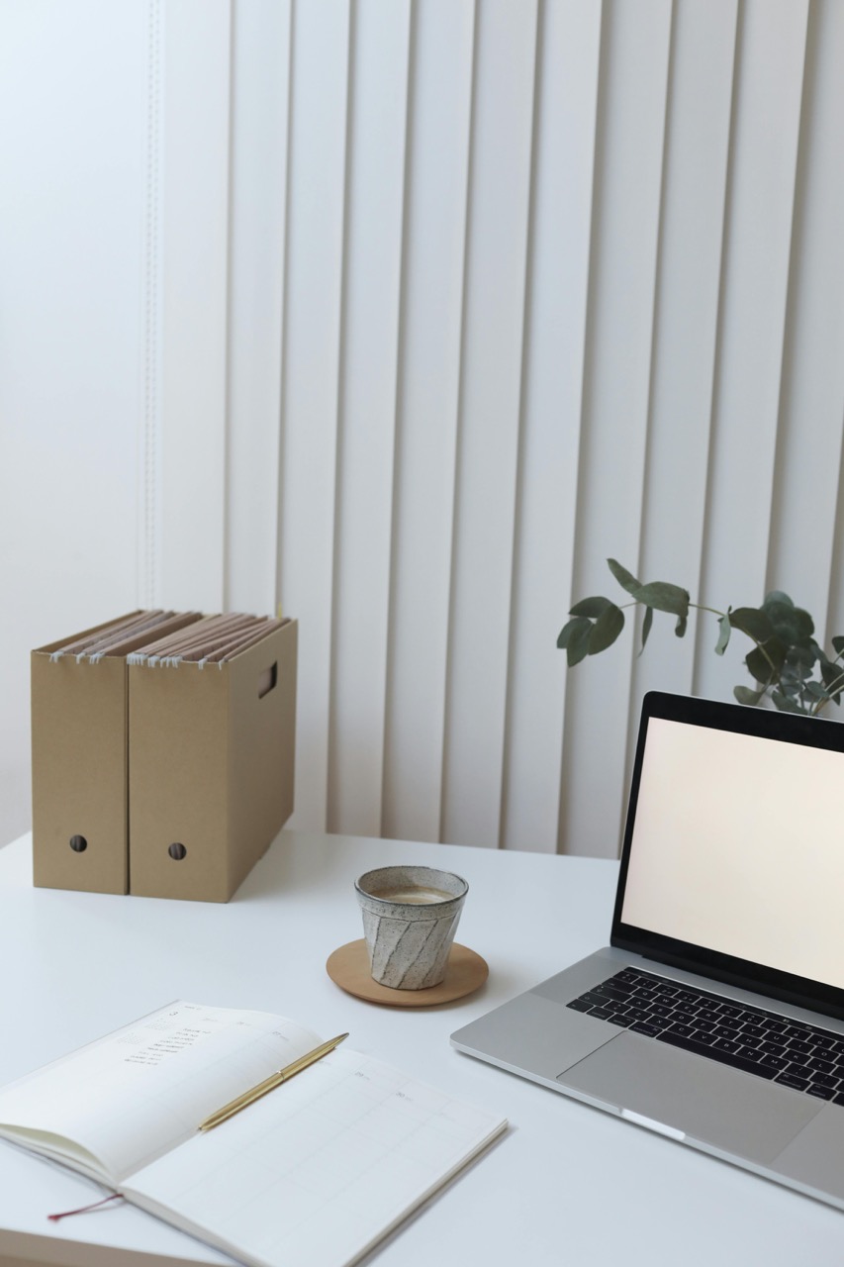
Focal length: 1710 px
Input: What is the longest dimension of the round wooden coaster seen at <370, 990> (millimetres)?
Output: 111 mm
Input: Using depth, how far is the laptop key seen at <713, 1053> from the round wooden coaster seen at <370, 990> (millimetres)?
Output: 241 mm
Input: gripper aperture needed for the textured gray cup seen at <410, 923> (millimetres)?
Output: 85 mm
